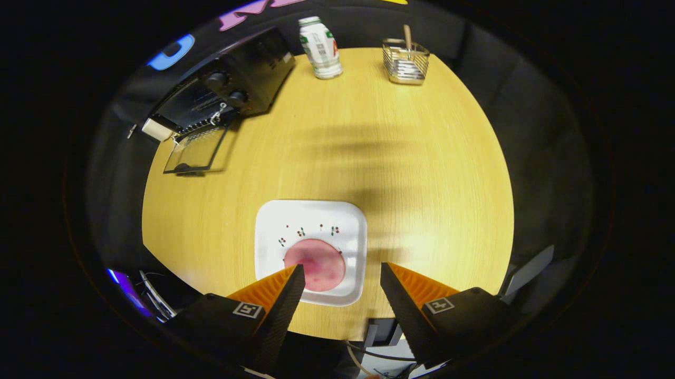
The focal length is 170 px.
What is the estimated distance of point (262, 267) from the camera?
0.218 meters

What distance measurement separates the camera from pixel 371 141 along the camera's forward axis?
0.784 ft

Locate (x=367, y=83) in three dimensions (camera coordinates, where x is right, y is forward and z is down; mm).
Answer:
(50, 267, -253)

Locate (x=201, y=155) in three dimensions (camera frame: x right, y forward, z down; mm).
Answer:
(-339, 303, -114)

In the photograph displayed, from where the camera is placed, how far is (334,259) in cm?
20.1

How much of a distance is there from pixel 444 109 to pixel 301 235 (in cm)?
33.3

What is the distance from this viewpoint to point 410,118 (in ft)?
0.773

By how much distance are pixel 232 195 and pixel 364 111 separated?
282mm

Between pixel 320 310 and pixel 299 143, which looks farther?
pixel 299 143

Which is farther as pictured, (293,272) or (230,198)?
(230,198)

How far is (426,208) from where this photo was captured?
0.207 metres

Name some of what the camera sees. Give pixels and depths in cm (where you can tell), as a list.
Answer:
- white square plate [311, 221]: 22.5 cm
- metal wire basket [406, 62]
- green cap [309, 21]
- round wooden table [422, 158]: 21.9 cm
- black toaster oven [248, 78]

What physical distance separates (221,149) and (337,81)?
296 mm

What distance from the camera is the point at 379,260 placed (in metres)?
0.204

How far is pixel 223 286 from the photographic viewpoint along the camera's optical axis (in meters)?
0.231

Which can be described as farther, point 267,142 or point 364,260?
point 267,142

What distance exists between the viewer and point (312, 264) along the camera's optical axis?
201 mm

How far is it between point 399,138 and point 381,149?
0.036m
